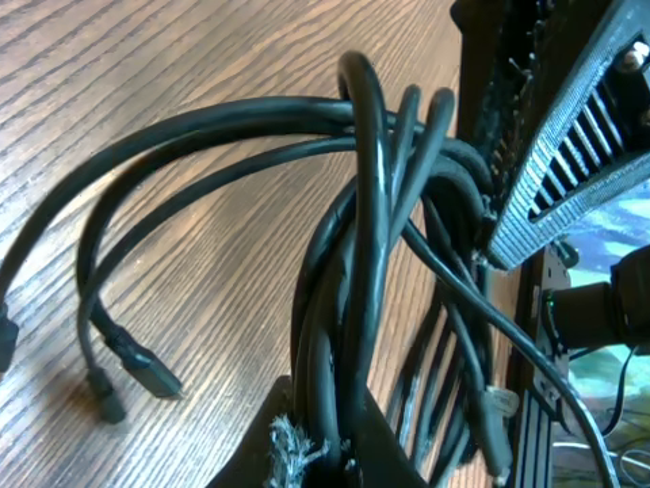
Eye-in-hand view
[INFO] lens-to-point at (165, 92) distance (cm): 24.6
[INFO] the point at (207, 423) depth estimate (cm): 21.1
[INFO] the point at (424, 300) z distance from camera (cm): 36.2
[INFO] the point at (214, 265)/the point at (618, 309) farther from lens: point at (618, 309)
[INFO] the point at (163, 193) depth value (cm): 22.8
